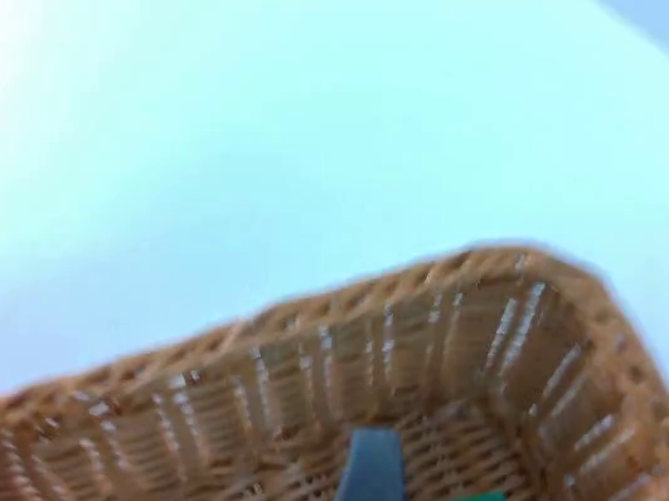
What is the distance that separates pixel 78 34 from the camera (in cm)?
41.0

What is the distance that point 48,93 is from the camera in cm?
38.8

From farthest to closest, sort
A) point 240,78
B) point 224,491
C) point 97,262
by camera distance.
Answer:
point 240,78 → point 97,262 → point 224,491

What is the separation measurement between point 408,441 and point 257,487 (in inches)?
2.36

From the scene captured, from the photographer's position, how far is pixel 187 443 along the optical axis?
10.49 inches

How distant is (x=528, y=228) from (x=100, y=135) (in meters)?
0.210

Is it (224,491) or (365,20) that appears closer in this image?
(224,491)

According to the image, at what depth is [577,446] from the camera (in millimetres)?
273

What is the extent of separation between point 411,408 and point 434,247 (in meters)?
0.085

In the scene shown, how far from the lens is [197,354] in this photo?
0.250 meters

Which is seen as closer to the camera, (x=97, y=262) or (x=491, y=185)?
(x=97, y=262)

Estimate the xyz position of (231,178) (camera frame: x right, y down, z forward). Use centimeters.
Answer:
(-4.9, -3.5, 36.7)

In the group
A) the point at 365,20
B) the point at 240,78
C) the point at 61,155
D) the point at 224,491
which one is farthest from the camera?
the point at 365,20

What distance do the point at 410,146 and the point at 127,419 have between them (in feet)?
0.657

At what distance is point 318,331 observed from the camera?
0.257m

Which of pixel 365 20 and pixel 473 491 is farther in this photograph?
pixel 365 20

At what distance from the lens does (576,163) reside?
0.382 metres

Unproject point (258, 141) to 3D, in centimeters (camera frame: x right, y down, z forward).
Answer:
(-3.7, -5.4, 37.9)

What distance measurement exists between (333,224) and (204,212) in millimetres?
60

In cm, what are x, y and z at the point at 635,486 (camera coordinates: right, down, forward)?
(9.8, 7.7, 25.3)

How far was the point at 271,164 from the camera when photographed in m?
0.372

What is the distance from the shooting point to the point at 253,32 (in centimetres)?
41.8

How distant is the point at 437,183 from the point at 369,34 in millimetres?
103
